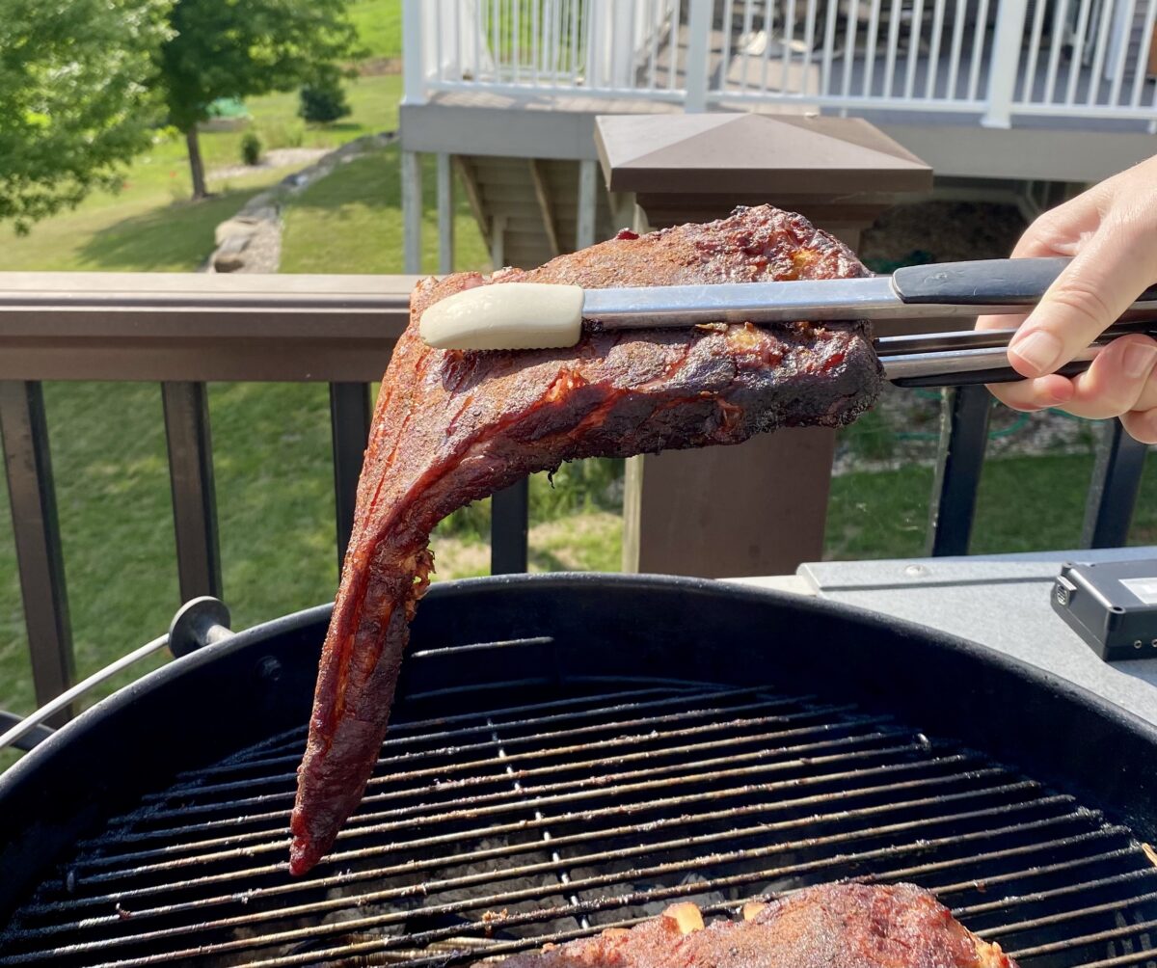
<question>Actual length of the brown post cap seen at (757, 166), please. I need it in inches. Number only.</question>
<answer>7.2</answer>
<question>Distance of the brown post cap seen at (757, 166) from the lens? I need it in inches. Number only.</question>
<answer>33.1</answer>
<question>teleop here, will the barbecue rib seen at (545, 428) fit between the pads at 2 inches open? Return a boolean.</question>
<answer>False</answer>
